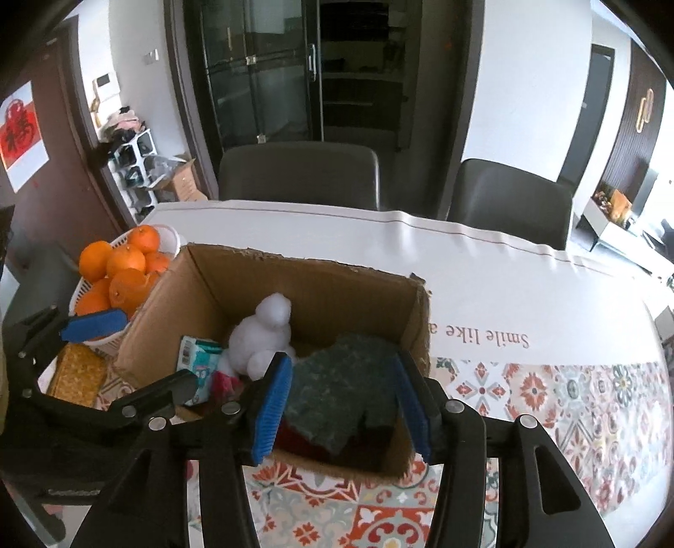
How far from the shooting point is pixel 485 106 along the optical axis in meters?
0.821

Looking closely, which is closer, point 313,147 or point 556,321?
point 556,321

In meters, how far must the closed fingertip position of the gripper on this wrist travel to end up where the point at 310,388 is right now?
0.083

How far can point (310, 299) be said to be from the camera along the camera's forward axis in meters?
0.241

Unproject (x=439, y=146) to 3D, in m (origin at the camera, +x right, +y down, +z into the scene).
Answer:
(0.562, -0.818, 1.240)

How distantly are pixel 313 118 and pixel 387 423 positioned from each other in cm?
139.8

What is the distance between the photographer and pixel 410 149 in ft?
4.316

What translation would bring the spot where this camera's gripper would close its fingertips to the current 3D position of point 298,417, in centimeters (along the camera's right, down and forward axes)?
(-3.3, 5.8, 4.6)

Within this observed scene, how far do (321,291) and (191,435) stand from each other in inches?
6.81

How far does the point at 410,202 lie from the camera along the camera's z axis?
5.191 feet

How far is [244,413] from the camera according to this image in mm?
76

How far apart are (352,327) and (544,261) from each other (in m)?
0.456

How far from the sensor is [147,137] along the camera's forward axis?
110.2cm

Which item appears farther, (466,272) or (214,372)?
(466,272)

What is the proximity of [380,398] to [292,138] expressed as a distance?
4.781 feet

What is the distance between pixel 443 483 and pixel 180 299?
0.267 m

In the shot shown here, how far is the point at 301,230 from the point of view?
0.471 meters

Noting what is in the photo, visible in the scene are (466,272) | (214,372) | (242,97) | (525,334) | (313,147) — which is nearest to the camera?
(214,372)

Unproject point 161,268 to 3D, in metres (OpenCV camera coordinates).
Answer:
(-0.294, -0.036, 0.353)

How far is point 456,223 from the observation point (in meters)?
0.480

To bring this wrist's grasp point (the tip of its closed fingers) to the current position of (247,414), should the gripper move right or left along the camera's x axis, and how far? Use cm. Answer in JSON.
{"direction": "left", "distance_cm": 3.3}

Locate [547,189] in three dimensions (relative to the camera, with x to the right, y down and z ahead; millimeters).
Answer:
(513, -250, 455)

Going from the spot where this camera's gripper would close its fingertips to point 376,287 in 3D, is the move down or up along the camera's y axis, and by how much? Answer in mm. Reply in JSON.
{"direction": "up", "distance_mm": 38}

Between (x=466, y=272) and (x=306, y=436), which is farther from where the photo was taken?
(x=466, y=272)

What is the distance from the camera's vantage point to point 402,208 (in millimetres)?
1633

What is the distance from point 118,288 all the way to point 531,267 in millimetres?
683

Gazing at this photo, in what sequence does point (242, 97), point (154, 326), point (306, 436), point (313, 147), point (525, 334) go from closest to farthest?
point (306, 436) < point (154, 326) < point (525, 334) < point (313, 147) < point (242, 97)
